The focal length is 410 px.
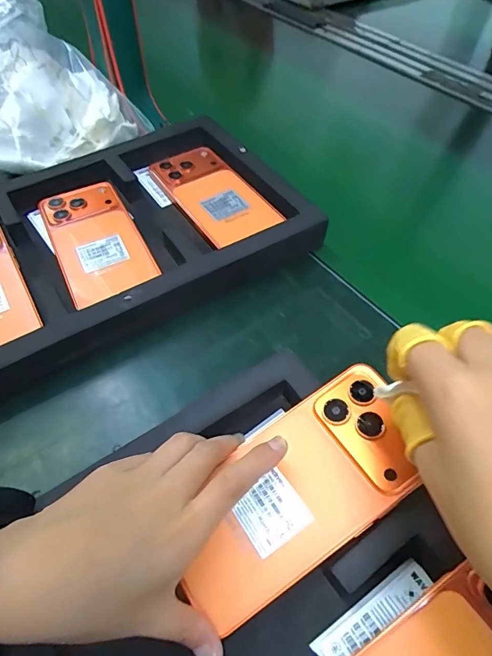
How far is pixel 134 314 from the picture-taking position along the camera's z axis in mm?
318

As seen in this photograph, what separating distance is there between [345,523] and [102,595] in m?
0.125

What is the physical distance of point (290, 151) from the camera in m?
1.610

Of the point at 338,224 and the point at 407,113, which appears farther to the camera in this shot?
the point at 338,224

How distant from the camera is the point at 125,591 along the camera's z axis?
17.4cm

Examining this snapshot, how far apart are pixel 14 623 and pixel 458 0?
264.4 centimetres

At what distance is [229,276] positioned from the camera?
1.126 ft

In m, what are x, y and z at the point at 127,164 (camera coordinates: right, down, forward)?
(-0.127, -0.175, 0.443)

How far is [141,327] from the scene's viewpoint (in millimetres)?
329

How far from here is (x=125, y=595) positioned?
0.174 metres

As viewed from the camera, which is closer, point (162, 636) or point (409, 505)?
point (162, 636)

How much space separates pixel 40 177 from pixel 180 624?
41.5 cm

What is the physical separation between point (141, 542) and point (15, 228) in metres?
0.320

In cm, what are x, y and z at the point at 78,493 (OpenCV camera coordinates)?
(-8.1, 8.0, 19.2)

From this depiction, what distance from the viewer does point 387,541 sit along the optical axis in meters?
0.216

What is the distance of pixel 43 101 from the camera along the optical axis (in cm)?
43.9

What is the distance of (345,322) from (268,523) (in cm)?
18.2

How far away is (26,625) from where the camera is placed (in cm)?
15.9

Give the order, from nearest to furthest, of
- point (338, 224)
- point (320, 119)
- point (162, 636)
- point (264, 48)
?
1. point (162, 636)
2. point (264, 48)
3. point (320, 119)
4. point (338, 224)

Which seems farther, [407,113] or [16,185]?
[407,113]

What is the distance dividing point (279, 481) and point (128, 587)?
0.313 ft

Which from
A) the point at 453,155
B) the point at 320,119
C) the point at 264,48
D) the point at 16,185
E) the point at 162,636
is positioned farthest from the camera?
the point at 320,119

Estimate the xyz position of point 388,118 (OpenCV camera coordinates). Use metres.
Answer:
(0.546, -0.802, 1.622)
